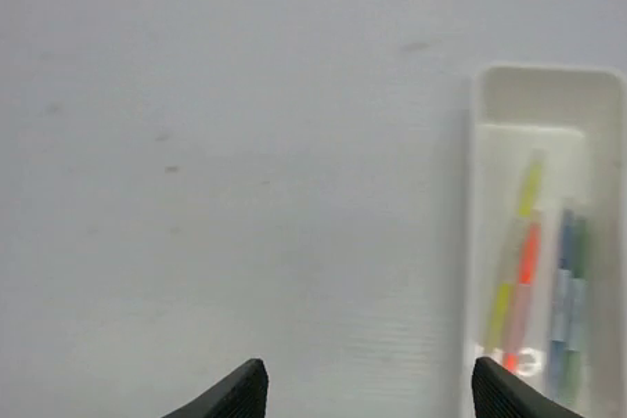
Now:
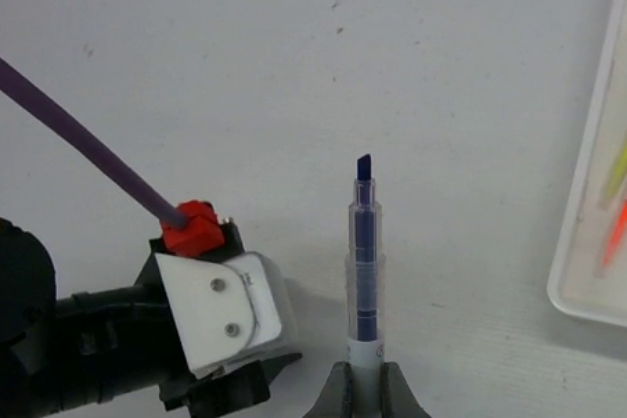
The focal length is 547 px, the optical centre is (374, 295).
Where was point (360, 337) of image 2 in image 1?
moved
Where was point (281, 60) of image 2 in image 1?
[102, 212]
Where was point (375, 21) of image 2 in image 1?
[210, 161]
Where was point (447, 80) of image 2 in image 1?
[304, 230]
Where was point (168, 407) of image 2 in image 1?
out of view
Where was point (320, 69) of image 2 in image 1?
[153, 222]
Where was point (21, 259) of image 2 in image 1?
moved
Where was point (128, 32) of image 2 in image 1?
out of view
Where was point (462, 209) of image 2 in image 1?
[344, 378]
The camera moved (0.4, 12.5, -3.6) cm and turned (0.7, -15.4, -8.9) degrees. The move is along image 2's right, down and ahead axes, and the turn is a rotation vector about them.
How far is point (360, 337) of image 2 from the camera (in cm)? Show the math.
In image 1: it moved, so can't triangulate
Estimated depth ≈ 13.7 cm
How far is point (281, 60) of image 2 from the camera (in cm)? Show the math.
In image 1: (102, 212)
Lens distortion: small
Without the rotation = (102, 212) rotated by (-0.7, 15.4, 8.9) degrees = (281, 199)
Parallax in y = 199 - 60 = 139 px
Pixels from centre = 199 - 295 = -96 px
Depth = (focal length · move down - pixels from centre · move ahead) / parallax = (547 · 12.5 - (-96) · (-3.6)) / 139 = (6837.5 - 345.6) / 139 = 6491.9 / 139 = 46.7 cm
